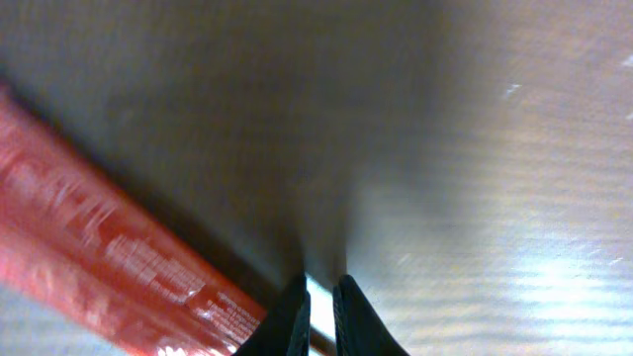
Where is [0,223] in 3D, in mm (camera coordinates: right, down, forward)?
(-71, 10, 71)

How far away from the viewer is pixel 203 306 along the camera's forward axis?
0.09 metres

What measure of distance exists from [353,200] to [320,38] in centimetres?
4.4

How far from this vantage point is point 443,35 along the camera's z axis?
83 millimetres

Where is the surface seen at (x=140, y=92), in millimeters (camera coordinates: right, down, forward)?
(-40, -19, 72)

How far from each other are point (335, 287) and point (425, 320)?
39 millimetres

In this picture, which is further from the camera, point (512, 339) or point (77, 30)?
point (512, 339)

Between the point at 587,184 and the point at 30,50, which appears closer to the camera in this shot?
the point at 30,50

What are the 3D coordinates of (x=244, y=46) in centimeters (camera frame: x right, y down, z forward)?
(-1.7, -3.0, 7.3)

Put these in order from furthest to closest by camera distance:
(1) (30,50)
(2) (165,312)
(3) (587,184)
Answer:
1. (3) (587,184)
2. (2) (165,312)
3. (1) (30,50)

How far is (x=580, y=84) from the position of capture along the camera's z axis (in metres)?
0.10

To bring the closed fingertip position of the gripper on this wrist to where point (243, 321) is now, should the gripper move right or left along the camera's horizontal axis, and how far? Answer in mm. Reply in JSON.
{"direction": "left", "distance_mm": 21}

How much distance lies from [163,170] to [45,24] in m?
0.04

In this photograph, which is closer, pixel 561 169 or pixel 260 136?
pixel 260 136

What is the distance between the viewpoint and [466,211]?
10.2 centimetres

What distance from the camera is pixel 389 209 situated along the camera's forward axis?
0.313ft

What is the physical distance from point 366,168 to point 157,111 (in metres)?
0.05

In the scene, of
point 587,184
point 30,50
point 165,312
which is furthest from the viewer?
point 587,184

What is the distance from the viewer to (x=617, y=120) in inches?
4.08

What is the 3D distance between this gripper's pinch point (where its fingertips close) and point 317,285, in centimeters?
0.3

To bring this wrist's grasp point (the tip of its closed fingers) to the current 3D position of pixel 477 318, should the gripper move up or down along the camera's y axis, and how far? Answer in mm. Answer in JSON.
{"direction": "down", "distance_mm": 19}

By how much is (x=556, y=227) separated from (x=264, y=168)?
10.4 centimetres

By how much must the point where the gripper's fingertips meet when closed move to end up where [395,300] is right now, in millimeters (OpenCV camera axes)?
(26, 7, 12)

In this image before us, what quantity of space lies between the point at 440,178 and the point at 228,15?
0.07m

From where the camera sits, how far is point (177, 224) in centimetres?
8.3

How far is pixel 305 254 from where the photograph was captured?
0.308 feet

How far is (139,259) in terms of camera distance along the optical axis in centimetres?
8.2
